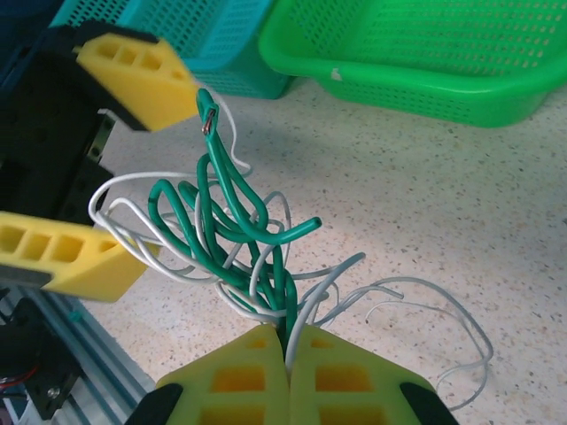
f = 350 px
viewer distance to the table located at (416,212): 0.289 m
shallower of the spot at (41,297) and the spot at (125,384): the spot at (125,384)
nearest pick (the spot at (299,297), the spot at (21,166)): the spot at (21,166)
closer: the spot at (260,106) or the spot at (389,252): the spot at (389,252)
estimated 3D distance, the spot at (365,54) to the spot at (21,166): 0.331 m
